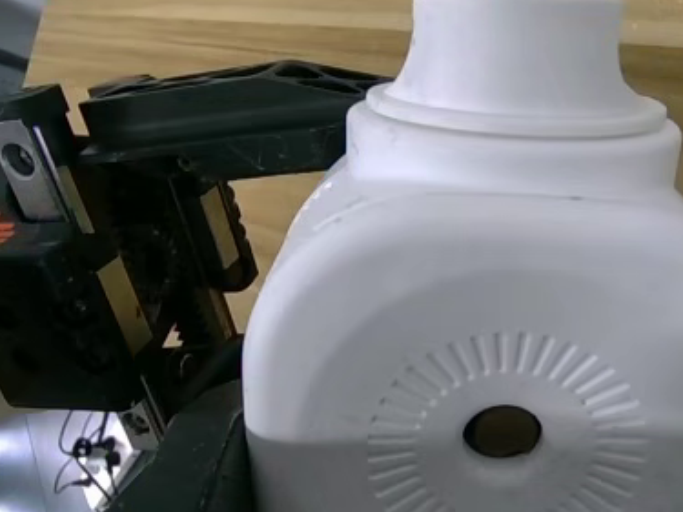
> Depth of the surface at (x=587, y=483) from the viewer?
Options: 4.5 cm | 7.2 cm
7.2 cm
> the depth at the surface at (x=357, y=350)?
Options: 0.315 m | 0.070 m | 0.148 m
0.070 m
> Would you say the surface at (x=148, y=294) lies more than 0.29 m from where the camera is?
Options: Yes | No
No
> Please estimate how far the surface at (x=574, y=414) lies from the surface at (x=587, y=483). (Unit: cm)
0.9 cm
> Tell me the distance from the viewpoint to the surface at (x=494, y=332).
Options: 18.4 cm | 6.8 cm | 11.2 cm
6.8 cm
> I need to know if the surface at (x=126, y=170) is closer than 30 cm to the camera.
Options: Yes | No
Yes
